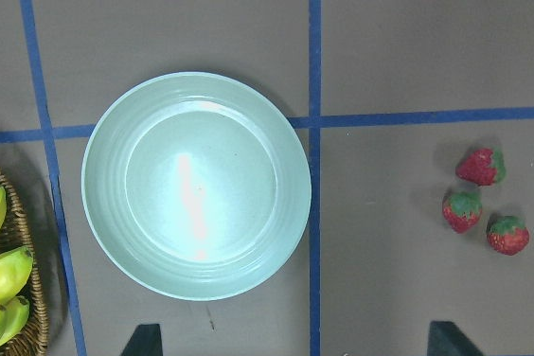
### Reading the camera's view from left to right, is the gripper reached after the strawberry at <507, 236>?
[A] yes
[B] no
[B]

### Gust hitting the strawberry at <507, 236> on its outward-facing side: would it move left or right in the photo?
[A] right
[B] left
[B]

